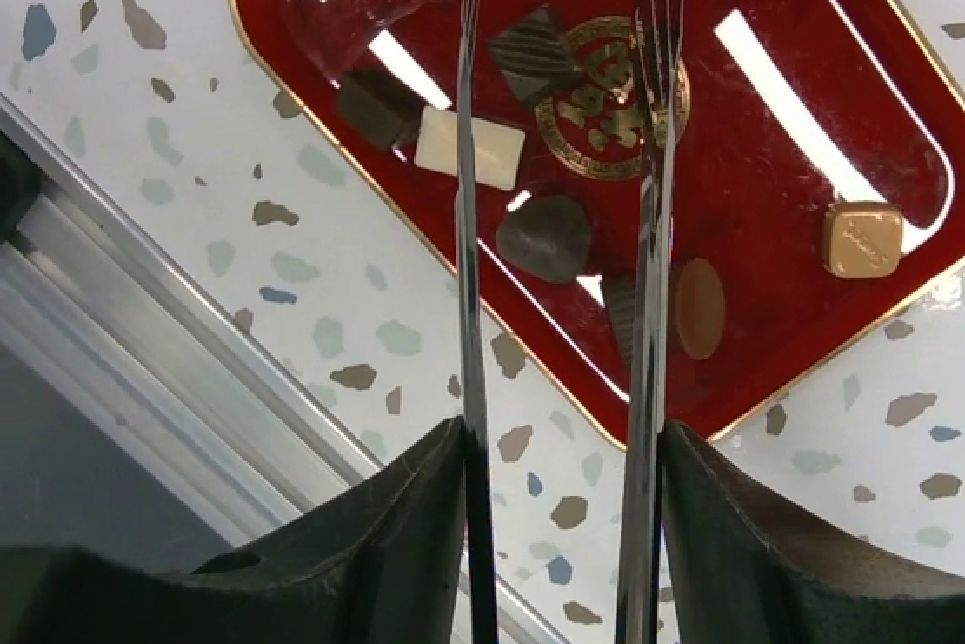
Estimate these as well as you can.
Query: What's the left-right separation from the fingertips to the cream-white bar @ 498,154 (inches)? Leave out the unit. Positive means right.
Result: -0.9
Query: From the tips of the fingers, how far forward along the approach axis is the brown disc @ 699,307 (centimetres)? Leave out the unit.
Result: 8.8
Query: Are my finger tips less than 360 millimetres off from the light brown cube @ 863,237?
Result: Yes.
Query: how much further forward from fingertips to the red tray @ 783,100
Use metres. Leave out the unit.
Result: 0.137
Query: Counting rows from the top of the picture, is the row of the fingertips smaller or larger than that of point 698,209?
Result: Larger.
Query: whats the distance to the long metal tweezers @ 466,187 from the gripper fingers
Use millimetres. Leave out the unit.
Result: 129
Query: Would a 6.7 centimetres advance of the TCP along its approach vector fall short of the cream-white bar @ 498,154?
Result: Yes.
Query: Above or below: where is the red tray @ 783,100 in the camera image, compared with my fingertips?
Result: Above.
